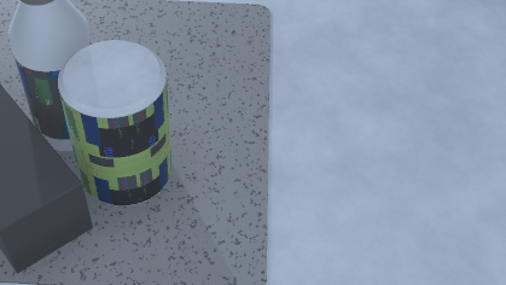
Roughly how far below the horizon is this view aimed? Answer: ~50 degrees.
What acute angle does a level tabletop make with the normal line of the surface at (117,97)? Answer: ~90 degrees.
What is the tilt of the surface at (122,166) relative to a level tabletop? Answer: ~90 degrees.
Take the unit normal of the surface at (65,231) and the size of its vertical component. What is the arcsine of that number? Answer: ~0 degrees.
